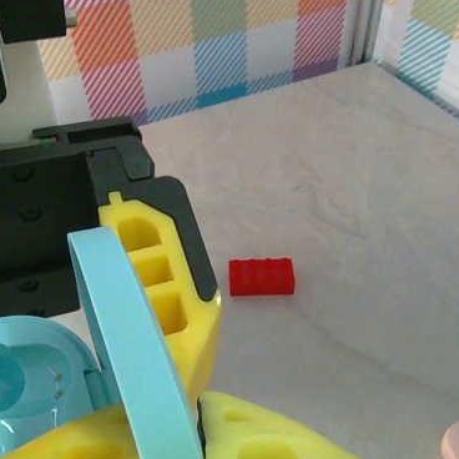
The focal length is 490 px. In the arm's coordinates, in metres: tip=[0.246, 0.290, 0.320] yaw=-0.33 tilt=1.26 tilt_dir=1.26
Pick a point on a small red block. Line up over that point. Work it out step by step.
Small red block: at (252, 277)
Going straight down, the gripper lands at: (177, 421)
Gap right in the picture ≈ 0.057 m
Gap up in the picture ≈ 0.274 m
Picture right, in the arm's axes = (cos(yaw), sin(yaw)) = (cos(-0.33), sin(-0.33)) = (0.946, -0.324)
Picture up, in the arm's axes = (-sin(yaw), cos(yaw)) = (0.324, 0.946)
Move = gap right × picture right + gap up × picture up = 0.057 × (0.946, -0.324) + 0.274 × (0.324, 0.946) = (0.143, 0.241) m
Goal = tip + move = (0.246, 0.290) + (0.143, 0.241) = (0.389, 0.531) m
Distance to move = √(0.143² + 0.241²) = 0.280 m
Lined up before moving (within 0.02 m)? 0.280 ≥ 0.02, so no
